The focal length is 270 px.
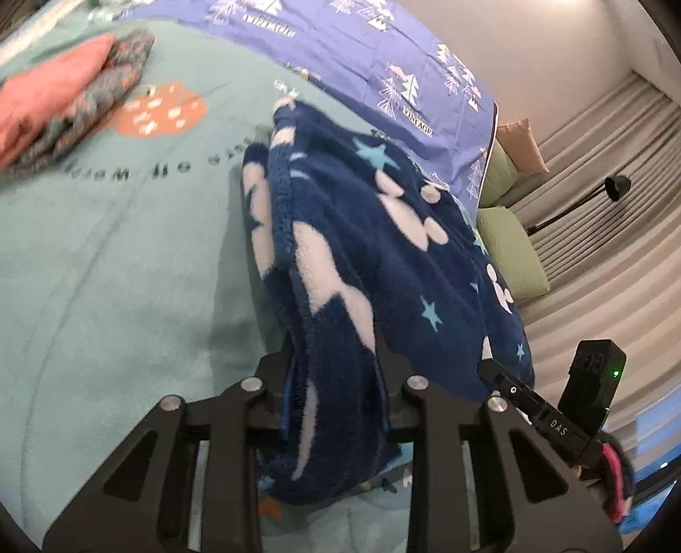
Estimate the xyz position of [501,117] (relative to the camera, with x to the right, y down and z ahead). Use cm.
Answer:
(93.5, -90.2, 116.0)

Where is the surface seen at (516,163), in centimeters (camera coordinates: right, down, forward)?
(103.0, -64.7, 123.7)

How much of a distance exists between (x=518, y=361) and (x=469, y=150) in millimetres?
1048

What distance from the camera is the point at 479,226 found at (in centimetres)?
124.6

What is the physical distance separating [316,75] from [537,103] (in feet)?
4.718

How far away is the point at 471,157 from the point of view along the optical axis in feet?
3.358

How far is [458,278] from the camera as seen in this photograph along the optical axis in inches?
8.78

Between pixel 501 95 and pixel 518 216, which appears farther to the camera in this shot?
pixel 518 216

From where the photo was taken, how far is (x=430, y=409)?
0.218 feet

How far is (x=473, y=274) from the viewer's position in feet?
0.821

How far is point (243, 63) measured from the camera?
287 millimetres

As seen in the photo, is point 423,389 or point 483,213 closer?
point 423,389

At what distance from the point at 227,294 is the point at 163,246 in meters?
0.043

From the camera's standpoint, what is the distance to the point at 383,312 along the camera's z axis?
0.441 feet

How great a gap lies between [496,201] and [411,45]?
104.6 centimetres

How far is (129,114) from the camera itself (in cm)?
15.6

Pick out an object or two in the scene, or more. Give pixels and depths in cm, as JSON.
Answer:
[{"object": "navy fleece", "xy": [345, 252], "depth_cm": 12.7}]

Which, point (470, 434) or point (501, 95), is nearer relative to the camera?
point (470, 434)
